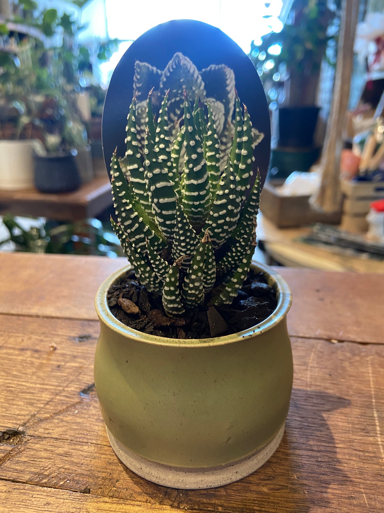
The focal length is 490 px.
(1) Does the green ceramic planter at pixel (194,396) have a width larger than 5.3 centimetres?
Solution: Yes.
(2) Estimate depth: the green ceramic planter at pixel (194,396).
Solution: ~221 millimetres.
